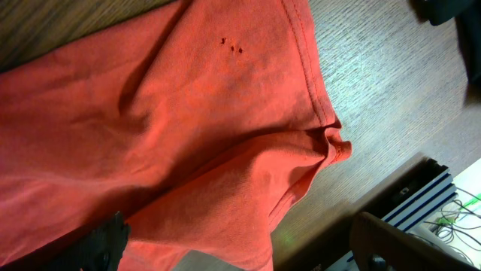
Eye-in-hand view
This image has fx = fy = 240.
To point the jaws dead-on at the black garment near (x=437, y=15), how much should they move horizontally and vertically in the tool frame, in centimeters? 16 right and 8 up
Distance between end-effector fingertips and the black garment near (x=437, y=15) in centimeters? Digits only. 23
